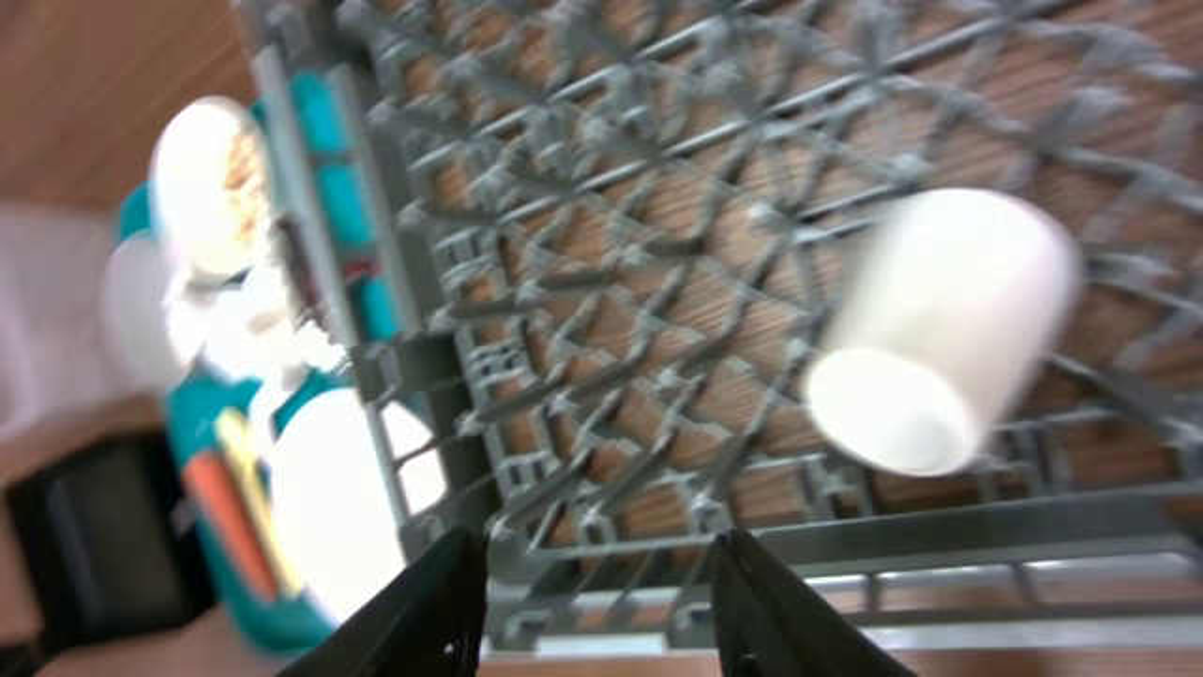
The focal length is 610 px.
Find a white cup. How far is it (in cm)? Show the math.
Pixel: (967, 281)
Endpoints: (871, 464), (1011, 198)
Size in the image = sqrt((1011 - 871)**2 + (464 - 198)**2) = 301 px
Physical size ~ 10.2 cm
Depth = focal length * physical size / size in the image = 610 * 10.2 / 301 = 20.7 cm
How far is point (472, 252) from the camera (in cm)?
37.5
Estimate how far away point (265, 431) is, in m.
0.479
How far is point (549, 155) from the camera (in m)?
0.343
